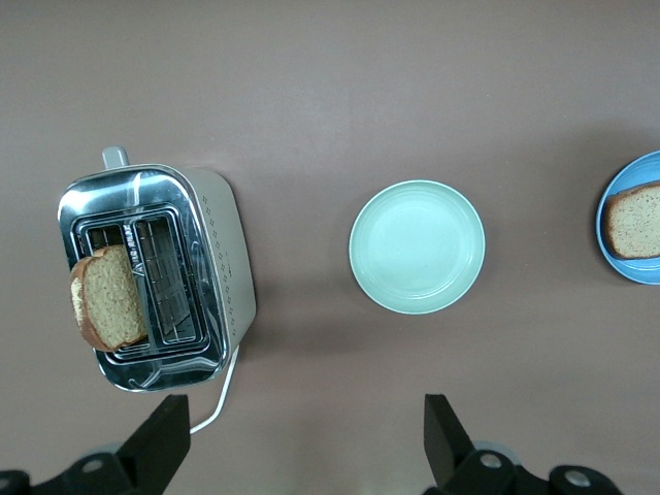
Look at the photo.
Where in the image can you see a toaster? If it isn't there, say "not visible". (155, 278)
